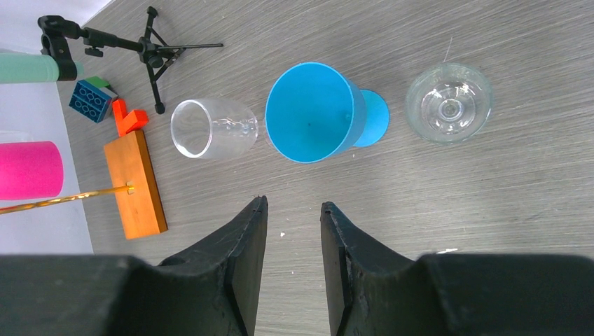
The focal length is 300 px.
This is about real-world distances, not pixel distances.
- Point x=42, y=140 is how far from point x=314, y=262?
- about 79.5 cm
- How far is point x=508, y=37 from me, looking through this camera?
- about 31.6 cm
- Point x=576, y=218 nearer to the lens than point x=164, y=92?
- yes
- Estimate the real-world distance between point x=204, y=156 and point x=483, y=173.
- about 30.6 cm
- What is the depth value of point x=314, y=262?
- about 45.7 cm
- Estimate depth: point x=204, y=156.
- about 30.6 cm
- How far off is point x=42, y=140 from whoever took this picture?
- about 78.1 cm
